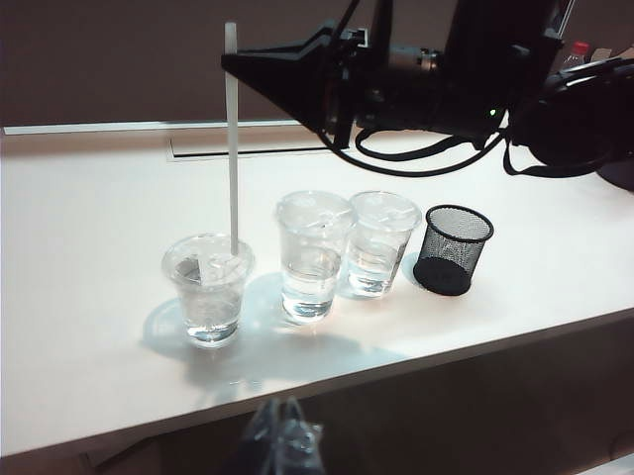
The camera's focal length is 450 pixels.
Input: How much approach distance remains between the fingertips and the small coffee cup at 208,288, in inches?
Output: Still 12.2 inches.
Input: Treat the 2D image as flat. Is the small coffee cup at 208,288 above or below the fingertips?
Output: The small coffee cup at 208,288 appears above the fingertips in the 2D image.
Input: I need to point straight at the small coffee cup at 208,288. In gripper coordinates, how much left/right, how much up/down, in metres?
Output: You'd move 0.112 metres to the left and 0.186 metres down.
